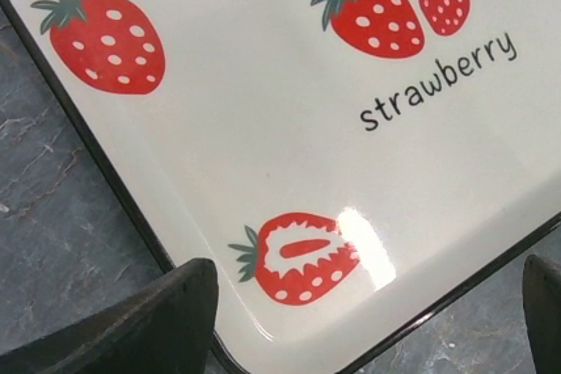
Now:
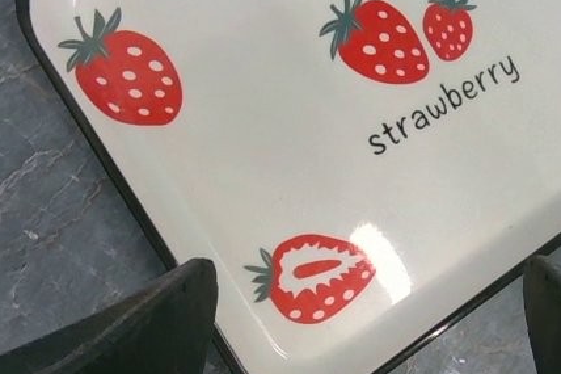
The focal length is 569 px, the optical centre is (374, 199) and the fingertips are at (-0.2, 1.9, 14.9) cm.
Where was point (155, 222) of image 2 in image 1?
[136, 198]
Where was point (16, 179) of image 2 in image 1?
out of view
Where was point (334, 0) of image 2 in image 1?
out of view
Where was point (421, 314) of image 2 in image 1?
[410, 298]
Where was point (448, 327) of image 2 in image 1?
[438, 311]
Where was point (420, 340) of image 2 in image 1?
[409, 324]
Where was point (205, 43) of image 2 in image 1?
[190, 9]
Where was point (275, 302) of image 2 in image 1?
[260, 282]
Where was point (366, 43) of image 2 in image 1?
[359, 15]
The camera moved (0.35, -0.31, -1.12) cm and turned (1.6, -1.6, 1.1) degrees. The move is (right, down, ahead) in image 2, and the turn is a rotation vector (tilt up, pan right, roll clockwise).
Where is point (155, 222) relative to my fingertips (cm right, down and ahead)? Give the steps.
Same point in image 1: (136, 198)
Lens distortion: small
Corrected for the turn = (136, 198) rotated by (-1.6, 1.6, -1.1) degrees = (155, 218)
Parallax in y = 218 − 222 = -4 px, too small to triangulate
Estimated depth ≈ 26.5 cm
Right of the camera = (x − centre x) × depth ÷ focal length = (155 − 374) × 26.5 ÷ 569 = -10.2 cm
Down from the camera = (y − centre y) × depth ÷ focal length = (222 − 199) × 26.5 ÷ 569 = 1.1 cm
Offset = (right, down, depth) − fingertips = (-10.2, 1.1, 26.5) − (-0.2, 1.9, 14.9) = (-10.0, -0.8, 11.6) cm
Would the fingertips close on that exact spot? no
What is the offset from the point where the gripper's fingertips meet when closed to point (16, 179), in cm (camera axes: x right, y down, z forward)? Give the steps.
Same point in image 1: out of view, so can't triangulate
Estimated depth ≈ 26.4 cm
Right of the camera ≈ -16.8 cm
Down from the camera ≈ -1.0 cm
Offset = (right, down, depth) − fingertips = (-16.8, -1.0, 26.4) − (-0.2, 1.9, 14.9) = (-16.6, -2.9, 11.5) cm
Would the fingertips close on that exact spot? no
